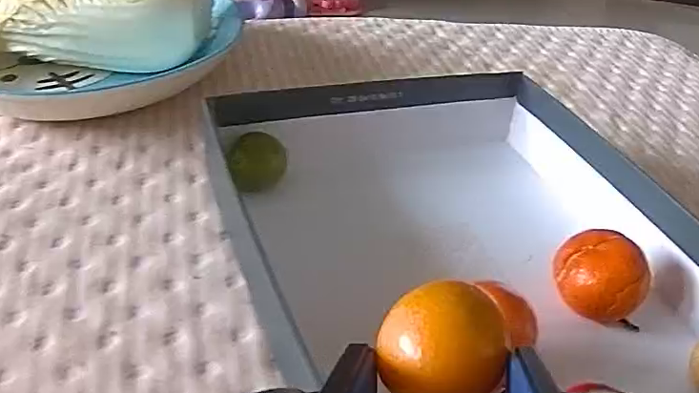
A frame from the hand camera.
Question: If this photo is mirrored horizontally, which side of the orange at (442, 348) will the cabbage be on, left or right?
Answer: right

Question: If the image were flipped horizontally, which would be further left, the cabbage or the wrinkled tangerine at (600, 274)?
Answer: the wrinkled tangerine

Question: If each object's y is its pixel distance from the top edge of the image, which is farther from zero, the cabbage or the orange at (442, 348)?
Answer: the orange

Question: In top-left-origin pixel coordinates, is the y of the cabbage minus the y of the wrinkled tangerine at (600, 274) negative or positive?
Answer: negative

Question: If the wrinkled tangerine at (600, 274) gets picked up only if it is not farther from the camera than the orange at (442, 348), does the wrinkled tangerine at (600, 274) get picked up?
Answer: no

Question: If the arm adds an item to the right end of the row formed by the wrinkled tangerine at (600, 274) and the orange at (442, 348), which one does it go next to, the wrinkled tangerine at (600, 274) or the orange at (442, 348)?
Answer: the wrinkled tangerine

